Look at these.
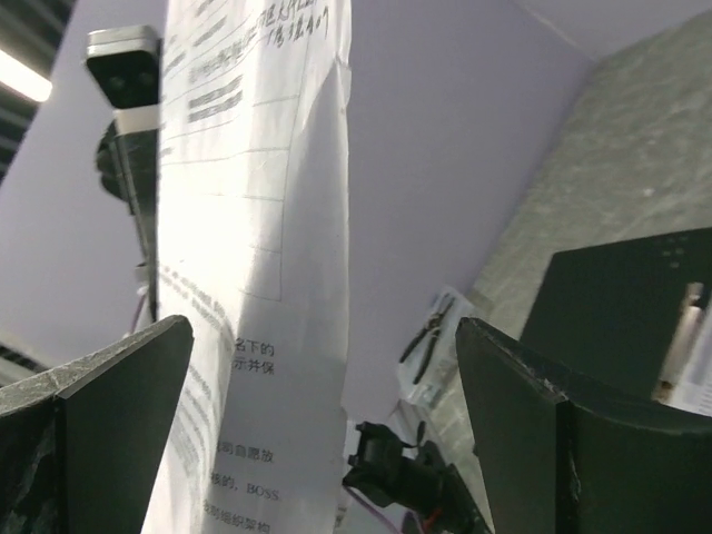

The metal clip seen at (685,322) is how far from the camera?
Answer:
17.0 inches
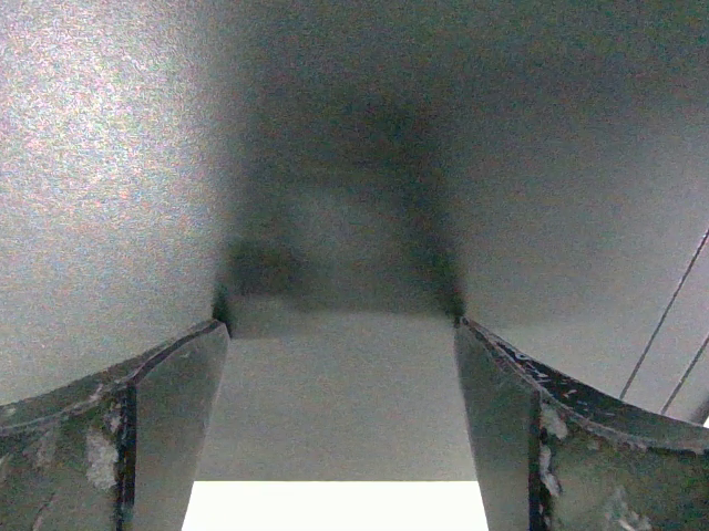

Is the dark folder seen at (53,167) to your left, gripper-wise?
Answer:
Yes
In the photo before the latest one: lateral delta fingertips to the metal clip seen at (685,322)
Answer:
Right by 12.4 inches
